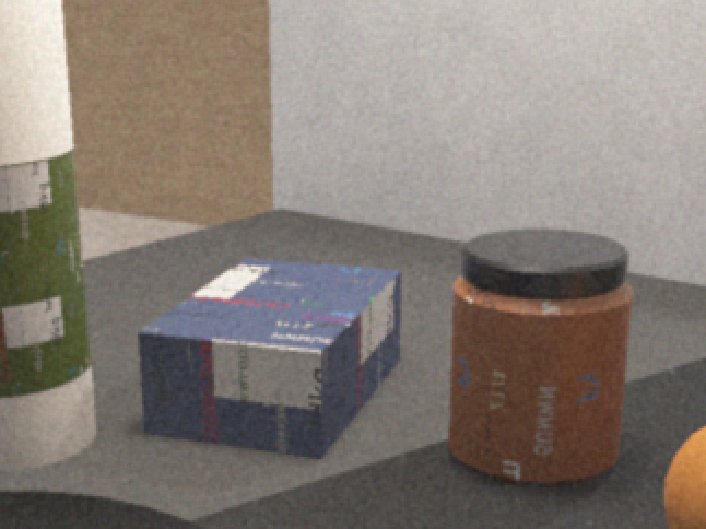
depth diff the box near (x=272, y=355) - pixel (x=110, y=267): -357 millimeters.
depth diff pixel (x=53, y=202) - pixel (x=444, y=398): -112 millimeters.
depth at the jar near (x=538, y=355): 522 millimeters.
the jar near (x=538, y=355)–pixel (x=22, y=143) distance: 254 millimeters.
